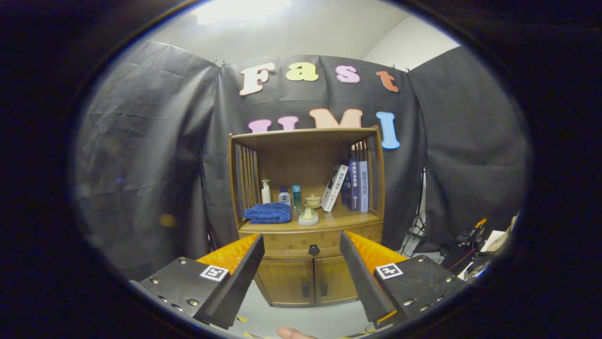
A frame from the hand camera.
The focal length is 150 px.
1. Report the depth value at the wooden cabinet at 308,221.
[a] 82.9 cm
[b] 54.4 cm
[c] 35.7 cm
b
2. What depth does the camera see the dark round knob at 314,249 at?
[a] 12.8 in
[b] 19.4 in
b
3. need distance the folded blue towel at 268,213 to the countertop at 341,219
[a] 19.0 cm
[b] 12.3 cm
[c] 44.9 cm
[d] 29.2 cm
d
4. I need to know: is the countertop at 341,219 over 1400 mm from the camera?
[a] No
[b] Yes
a
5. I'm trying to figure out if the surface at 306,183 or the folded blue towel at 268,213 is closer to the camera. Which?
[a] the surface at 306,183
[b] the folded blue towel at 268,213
b
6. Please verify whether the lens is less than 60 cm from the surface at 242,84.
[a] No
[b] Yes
a
